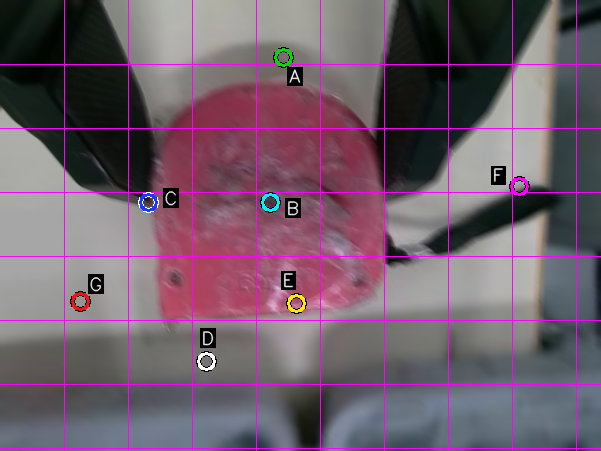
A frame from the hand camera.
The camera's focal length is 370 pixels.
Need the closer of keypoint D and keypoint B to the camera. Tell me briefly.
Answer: Keypoint B is closer to the camera.
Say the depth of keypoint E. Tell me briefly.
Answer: Looks like 9.1 centimetres.
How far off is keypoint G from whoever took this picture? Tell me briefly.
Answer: It's about 11.8 centimetres away.
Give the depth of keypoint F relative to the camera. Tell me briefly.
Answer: It's 11.2 centimetres away.
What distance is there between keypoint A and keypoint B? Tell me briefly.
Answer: roughly 4.4 centimetres
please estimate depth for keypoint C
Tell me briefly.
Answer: Looks like 9.5 centimetres.
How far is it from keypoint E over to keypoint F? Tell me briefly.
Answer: Approximately 7.9 centimetres.
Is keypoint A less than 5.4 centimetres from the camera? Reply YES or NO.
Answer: NO
